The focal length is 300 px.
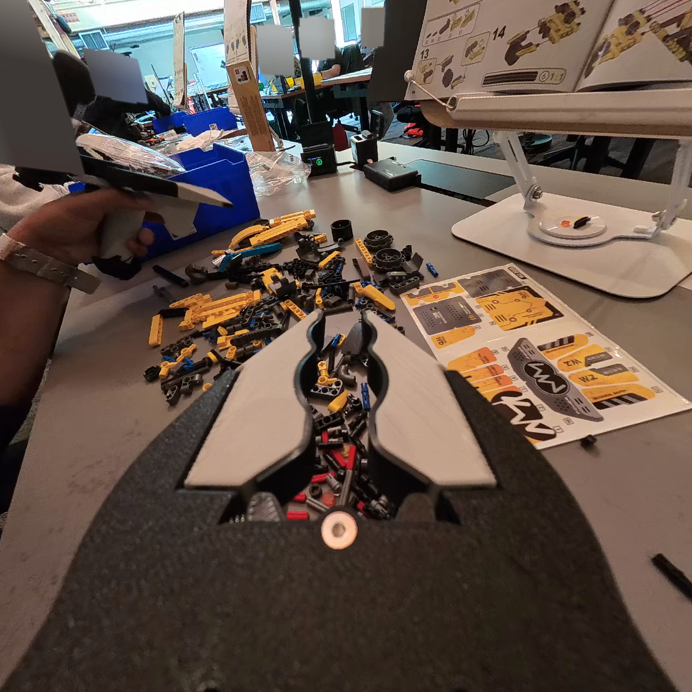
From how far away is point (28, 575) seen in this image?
181mm

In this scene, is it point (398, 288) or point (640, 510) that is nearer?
point (640, 510)

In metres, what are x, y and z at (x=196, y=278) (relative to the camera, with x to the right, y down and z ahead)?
(-0.199, -0.091, 0.397)

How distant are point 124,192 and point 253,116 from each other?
616 mm

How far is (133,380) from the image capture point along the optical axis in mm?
291

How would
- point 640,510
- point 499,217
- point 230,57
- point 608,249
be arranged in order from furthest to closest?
point 230,57 > point 499,217 > point 608,249 > point 640,510

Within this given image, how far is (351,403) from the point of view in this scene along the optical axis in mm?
225

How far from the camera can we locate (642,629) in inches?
4.92

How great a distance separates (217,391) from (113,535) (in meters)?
0.039

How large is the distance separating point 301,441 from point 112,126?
78.49 inches

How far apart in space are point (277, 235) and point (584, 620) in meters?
0.463

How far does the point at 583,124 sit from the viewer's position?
212mm

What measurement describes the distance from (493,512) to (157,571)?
0.060 meters

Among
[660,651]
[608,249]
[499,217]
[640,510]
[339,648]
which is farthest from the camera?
[499,217]

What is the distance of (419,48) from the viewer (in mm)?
310

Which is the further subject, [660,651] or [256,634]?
[660,651]

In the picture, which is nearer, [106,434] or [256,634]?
[256,634]

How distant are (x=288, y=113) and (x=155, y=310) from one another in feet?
16.327

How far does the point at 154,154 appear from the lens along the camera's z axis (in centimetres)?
45.0

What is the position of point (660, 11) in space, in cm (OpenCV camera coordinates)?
(18.0, -19.2, 16.7)

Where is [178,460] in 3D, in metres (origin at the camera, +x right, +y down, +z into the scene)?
(-0.038, 0.026, 0.068)

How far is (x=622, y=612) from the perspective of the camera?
0.047m

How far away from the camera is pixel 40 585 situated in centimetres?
17.6
